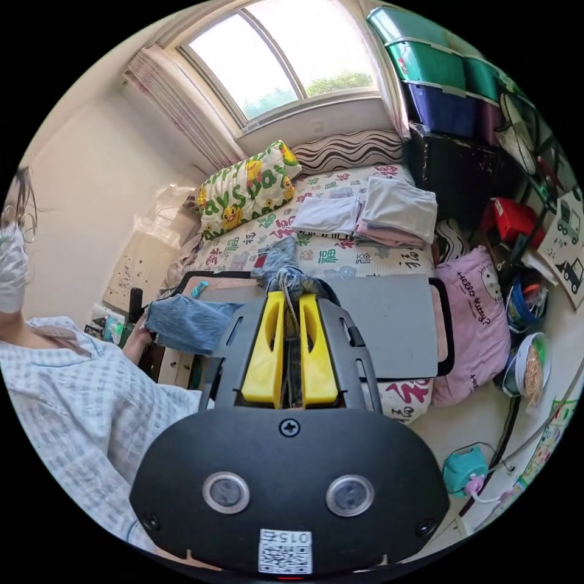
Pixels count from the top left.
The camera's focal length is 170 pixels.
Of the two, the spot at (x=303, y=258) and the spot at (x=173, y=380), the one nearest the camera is the spot at (x=303, y=258).
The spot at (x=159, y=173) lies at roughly 50 in from the camera.
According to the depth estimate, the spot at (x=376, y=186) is 24 in from the camera.
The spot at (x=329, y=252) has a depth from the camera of 32 in.
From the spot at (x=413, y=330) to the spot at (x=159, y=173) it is 101 in.
